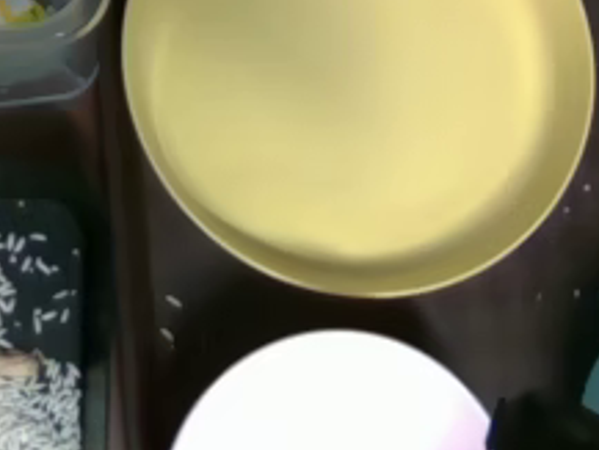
> distance from camera to the surface at 70,260 in inches?
13.3
> Find the depth of the surface at 128,396. Give it in inches.
13.3
> Is the separation between the surface at 520,363 and the camera under 35 inches? (Y/N)
Y.
